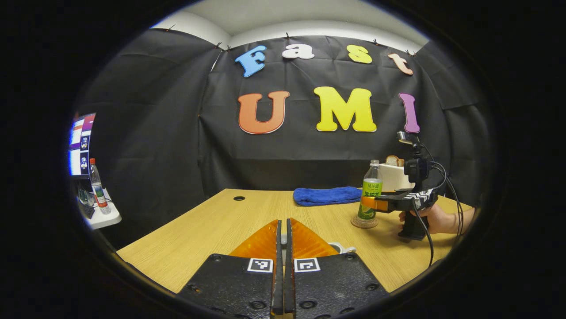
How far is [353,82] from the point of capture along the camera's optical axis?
0.640 metres

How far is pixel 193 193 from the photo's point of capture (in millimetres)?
737

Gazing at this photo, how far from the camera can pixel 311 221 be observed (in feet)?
1.301

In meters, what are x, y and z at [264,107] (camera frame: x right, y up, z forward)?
(-0.112, 0.366, 0.759)

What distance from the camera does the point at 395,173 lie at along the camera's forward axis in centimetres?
47.0

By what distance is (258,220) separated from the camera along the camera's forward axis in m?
0.406

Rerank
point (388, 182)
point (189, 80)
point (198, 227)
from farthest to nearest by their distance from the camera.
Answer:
1. point (189, 80)
2. point (388, 182)
3. point (198, 227)

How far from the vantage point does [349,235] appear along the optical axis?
291 mm

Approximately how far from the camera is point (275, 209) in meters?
0.496

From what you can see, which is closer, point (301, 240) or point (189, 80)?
point (301, 240)

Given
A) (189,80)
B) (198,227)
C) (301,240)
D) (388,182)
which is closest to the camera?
(301,240)

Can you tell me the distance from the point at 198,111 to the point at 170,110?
21.2 cm

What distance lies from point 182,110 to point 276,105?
58.2 cm

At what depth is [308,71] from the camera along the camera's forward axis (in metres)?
0.697

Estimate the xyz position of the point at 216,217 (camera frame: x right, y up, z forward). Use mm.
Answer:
(-222, -204, 399)

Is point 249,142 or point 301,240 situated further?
point 249,142

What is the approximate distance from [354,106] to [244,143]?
26.07 inches

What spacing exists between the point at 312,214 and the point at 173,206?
76.0cm

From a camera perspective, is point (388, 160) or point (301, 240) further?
point (388, 160)

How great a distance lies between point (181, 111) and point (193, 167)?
1.327 feet

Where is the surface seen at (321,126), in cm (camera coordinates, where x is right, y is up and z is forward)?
(20.0, 21.9, 69.7)

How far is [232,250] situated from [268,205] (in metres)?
0.299

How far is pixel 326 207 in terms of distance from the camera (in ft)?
1.633
